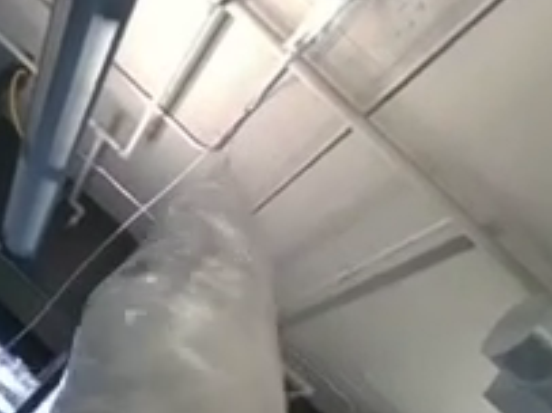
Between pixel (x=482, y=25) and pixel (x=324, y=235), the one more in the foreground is pixel (x=482, y=25).
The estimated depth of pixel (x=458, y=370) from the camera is 401 centimeters.
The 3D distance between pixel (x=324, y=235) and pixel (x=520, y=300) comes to 86 centimeters.
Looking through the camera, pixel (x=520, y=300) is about 344 centimeters away.
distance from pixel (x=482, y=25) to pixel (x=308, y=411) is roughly 285 centimeters
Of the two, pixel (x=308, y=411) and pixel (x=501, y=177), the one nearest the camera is pixel (x=501, y=177).
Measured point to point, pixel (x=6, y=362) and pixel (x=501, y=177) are 238 centimeters apart.
